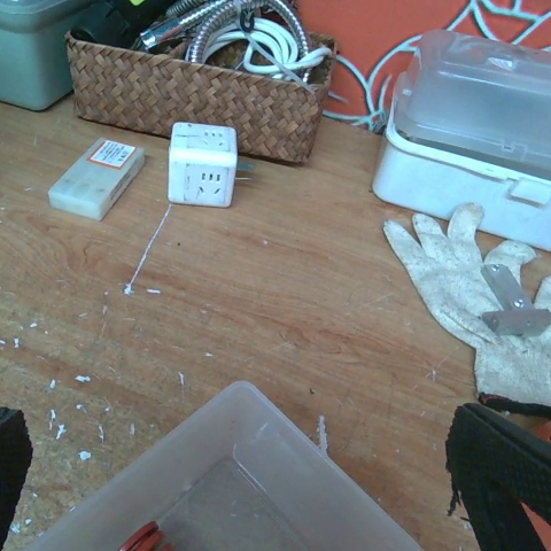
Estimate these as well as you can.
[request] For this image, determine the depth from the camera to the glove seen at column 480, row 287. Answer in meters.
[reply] approximately 0.380 meters
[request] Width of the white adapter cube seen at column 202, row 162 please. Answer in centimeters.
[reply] approximately 5.7 centimeters
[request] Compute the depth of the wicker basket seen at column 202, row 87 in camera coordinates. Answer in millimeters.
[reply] approximately 426 millimeters
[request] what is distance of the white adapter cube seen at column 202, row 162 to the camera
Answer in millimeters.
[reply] approximately 373 millimeters
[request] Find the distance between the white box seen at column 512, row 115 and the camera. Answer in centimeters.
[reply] approximately 36.6 centimeters
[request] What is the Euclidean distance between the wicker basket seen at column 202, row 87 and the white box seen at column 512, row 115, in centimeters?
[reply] approximately 27.2 centimeters
